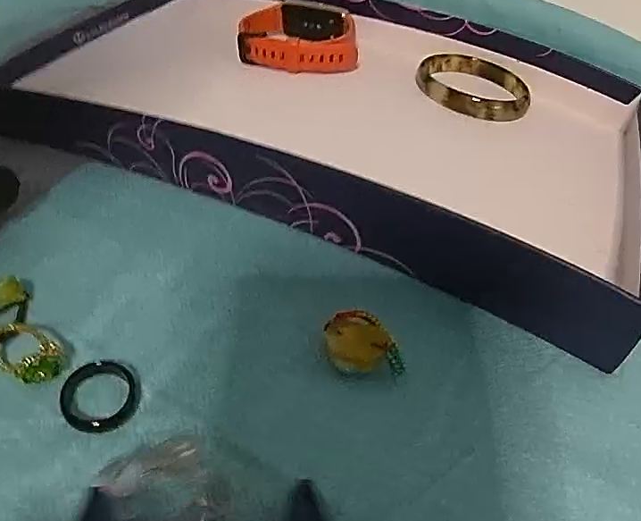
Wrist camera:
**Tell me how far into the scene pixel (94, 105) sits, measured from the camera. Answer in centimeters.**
19.8 centimeters from the camera.

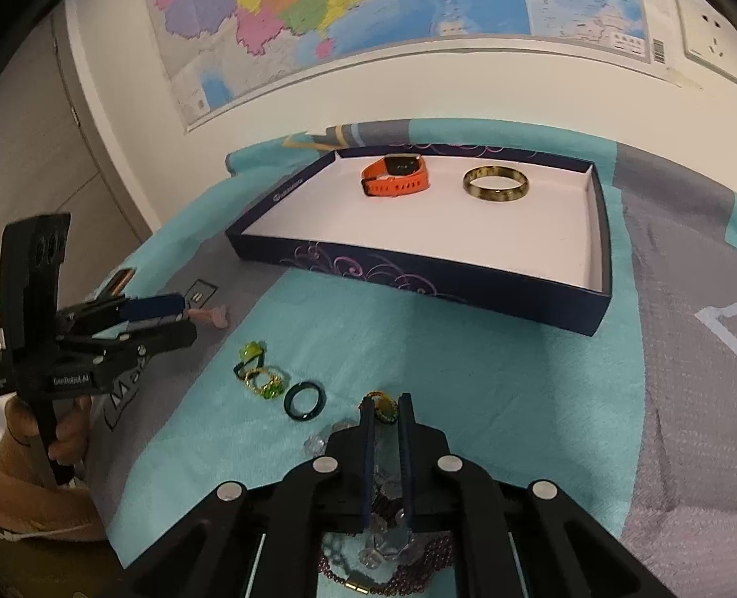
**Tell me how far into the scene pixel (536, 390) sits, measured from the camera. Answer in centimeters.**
12.3 centimeters from the camera.

